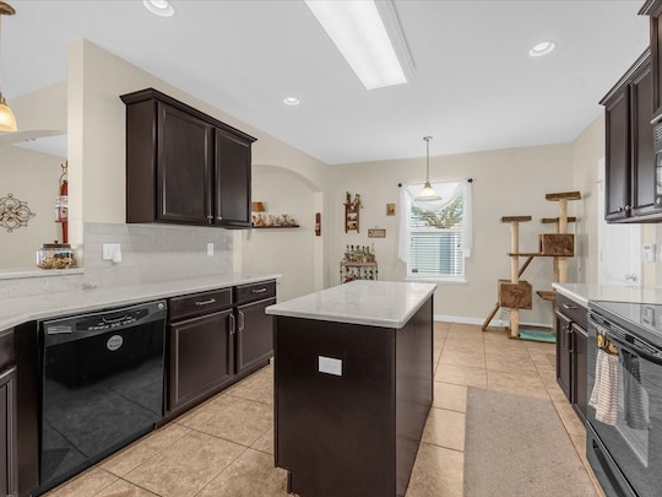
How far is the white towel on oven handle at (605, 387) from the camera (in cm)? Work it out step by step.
Opposite edges: (604, 350), (602, 423)
True size ~ 34.1 cm
Size in the image = sqrt((604 - 602)**2 + (423 - 350)**2) = 73 px
Focal length ~ 330 px
Distance from the camera = focal length * true size / size in the image = 330 * 34.1 / 73 = 154.2 cm
